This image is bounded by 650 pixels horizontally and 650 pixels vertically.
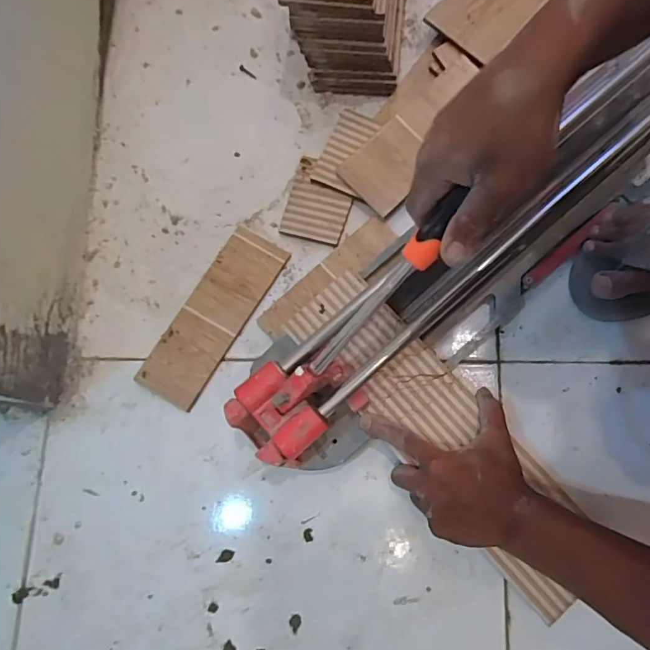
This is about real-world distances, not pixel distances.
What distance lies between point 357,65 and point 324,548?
0.540m

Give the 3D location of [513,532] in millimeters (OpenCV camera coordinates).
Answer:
(160, 175, 363)

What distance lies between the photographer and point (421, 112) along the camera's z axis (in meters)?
0.565

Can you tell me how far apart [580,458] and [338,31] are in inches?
20.69

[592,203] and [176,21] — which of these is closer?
[592,203]

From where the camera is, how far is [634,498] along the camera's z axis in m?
0.433

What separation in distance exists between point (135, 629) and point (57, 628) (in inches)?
3.16

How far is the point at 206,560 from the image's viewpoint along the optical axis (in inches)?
19.67

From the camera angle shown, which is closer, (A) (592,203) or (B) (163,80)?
(A) (592,203)

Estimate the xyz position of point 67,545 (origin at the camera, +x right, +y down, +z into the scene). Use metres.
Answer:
(-0.265, 0.236, 0.533)

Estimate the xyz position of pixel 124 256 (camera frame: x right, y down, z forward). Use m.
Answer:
(-0.227, -0.076, 0.611)

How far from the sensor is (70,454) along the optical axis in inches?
21.94

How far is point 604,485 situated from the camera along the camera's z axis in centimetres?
44.2

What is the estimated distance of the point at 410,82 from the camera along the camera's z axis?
0.585 metres

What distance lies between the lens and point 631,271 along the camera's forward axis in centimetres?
46.0

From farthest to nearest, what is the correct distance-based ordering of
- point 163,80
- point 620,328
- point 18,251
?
point 163,80, point 18,251, point 620,328

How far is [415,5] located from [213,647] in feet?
2.595

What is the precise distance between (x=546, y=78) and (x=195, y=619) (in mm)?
558

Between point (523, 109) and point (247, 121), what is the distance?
431mm

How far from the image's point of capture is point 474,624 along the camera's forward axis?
0.435 metres

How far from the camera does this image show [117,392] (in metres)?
0.565

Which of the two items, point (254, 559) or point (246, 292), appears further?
point (246, 292)

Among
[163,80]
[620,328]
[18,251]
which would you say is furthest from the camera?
[163,80]
